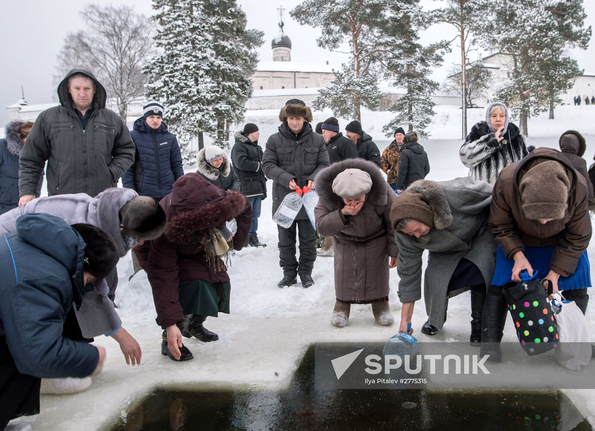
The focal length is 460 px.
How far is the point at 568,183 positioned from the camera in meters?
2.67

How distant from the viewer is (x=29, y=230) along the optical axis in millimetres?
1907

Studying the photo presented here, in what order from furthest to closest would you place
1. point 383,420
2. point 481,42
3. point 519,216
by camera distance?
point 481,42 > point 519,216 > point 383,420

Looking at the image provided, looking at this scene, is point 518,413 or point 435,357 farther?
point 435,357

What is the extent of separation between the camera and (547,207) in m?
2.54

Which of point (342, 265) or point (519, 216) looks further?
point (342, 265)

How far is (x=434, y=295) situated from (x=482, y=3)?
24.3 m

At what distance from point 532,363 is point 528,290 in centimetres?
63

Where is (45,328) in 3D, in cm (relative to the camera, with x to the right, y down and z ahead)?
(-103, 46, 186)

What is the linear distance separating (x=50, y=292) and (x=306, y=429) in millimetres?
1418

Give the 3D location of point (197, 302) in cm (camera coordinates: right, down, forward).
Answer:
(-72, 63, 332)

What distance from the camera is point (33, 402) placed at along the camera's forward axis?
228 centimetres

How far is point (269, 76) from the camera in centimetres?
5656

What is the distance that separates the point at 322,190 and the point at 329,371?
135cm

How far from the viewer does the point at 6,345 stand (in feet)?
6.77

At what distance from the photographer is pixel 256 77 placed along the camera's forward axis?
56.1 metres

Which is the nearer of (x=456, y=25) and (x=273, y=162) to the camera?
(x=273, y=162)

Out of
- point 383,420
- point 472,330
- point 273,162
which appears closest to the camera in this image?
point 383,420

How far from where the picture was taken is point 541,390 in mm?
2699

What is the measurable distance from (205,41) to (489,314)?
64.0ft

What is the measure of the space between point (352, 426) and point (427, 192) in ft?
4.88

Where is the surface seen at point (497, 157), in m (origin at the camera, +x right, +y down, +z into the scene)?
(1.84, -0.54, 4.22)

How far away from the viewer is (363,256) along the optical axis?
12.3 feet
